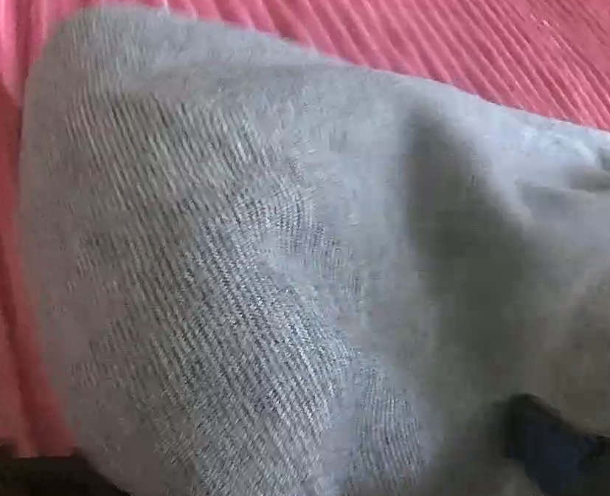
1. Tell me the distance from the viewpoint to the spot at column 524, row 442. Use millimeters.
117
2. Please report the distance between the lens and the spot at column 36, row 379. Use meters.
0.124
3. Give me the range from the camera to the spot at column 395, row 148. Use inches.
5.1
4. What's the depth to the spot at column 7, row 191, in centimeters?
14.7
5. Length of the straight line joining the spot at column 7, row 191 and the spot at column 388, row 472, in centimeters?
12.9
